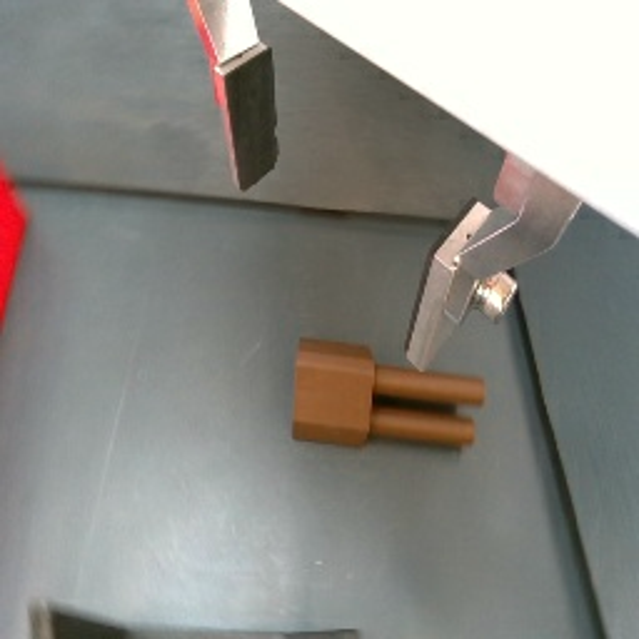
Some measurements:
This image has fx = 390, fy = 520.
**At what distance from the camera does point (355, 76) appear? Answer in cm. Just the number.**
26.9

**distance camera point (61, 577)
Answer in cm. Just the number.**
18.5

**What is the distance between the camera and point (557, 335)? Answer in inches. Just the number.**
9.3

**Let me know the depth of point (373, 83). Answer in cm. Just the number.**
27.0

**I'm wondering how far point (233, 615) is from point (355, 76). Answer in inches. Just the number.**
10.1

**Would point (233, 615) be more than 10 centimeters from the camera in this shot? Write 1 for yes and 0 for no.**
1

